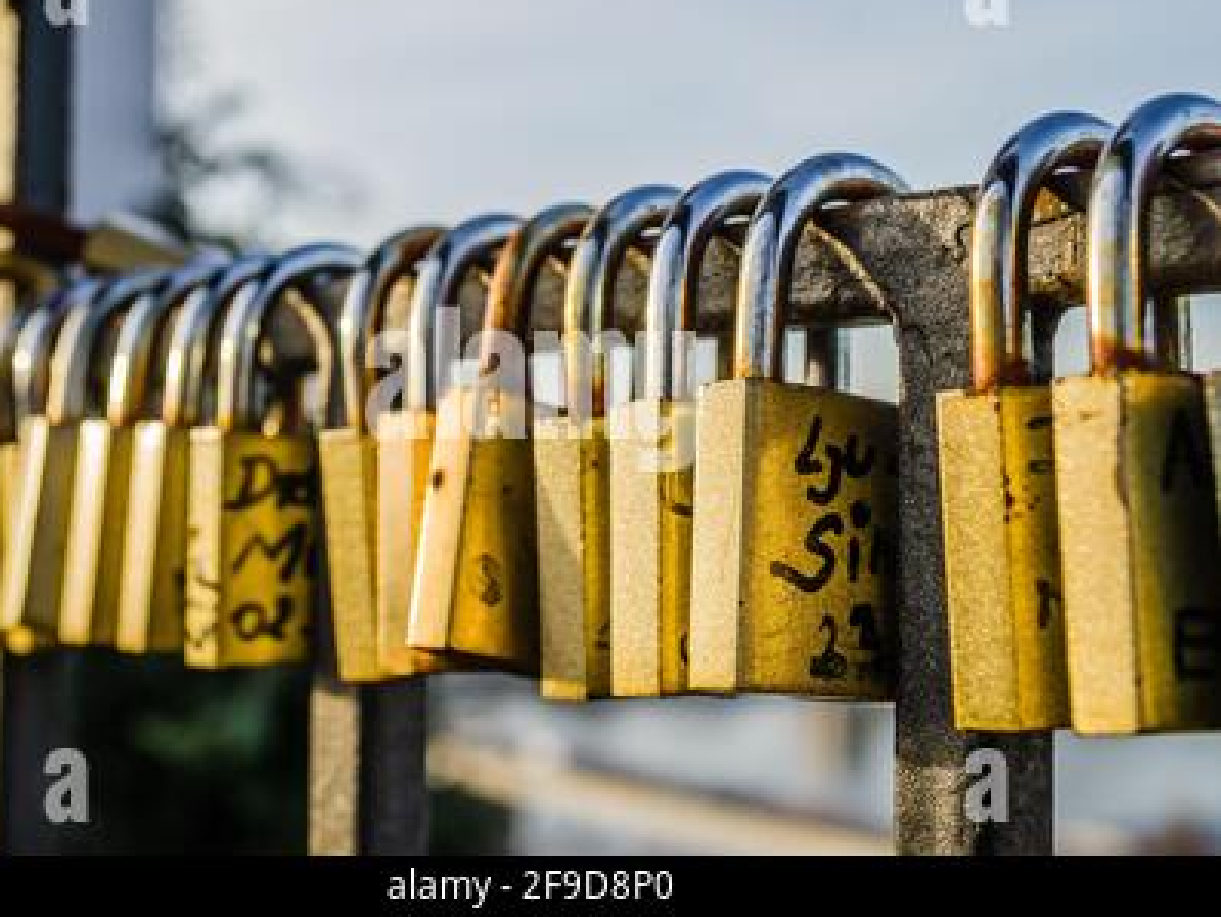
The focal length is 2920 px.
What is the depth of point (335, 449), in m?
0.424
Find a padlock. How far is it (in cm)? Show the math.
Pixel: (1007, 458)
Edges: (995, 728), (1026, 127)
Size in the image = sqrt((1026 - 995)**2 + (728 - 127)**2) = 602 px
Actual size ~ 6.8 cm
Distance = focal length * actual size / size in the image = 2920 * 6.8 / 602 = 33.0 cm
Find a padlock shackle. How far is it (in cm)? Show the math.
Pixel: (1013, 234)
Edges: (974, 391), (1050, 115)
Size in the image = sqrt((1050 - 974)**2 + (391 - 115)**2) = 286 px
Actual size ~ 3.4 cm
Distance = focal length * actual size / size in the image = 2920 * 3.4 / 286 = 34.7 cm
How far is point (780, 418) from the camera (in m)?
0.349
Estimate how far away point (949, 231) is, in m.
0.364
